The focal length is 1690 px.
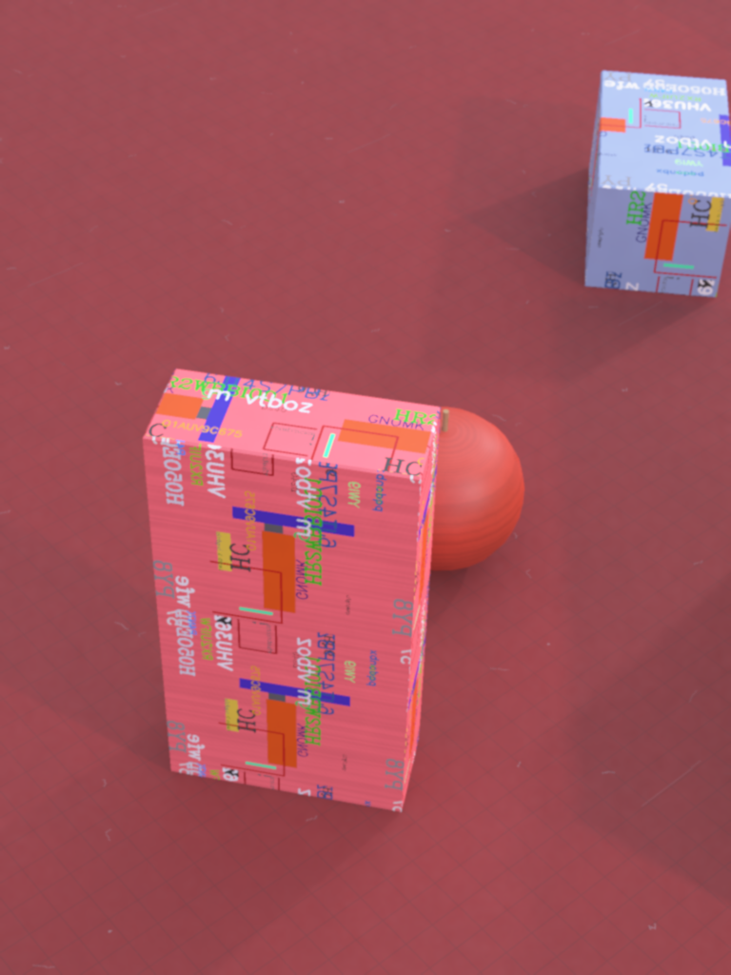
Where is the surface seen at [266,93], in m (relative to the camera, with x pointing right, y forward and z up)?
(-0.062, 1.050, 0.245)

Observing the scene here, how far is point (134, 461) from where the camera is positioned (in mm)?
789

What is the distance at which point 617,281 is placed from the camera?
2.945 feet

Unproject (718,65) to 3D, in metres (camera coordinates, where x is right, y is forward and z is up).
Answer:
(0.228, 1.091, 0.273)

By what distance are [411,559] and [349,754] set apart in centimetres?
10.6

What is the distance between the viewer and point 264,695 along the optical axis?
61.2 cm

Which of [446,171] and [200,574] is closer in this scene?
[200,574]

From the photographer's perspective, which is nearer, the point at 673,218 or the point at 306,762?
the point at 306,762

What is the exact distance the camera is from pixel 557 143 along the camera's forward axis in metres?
1.014

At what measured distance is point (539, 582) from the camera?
735mm

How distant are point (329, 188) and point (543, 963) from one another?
0.514 m

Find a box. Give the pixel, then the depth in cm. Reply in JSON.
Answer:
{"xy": [291, 583], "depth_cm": 57.1}

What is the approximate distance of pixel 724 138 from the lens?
35.38 inches

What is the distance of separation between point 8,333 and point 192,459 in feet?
1.146

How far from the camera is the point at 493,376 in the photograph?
2.765ft

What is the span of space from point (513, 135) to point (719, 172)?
18.1cm

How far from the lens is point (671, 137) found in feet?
2.947

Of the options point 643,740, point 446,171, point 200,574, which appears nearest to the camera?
point 200,574
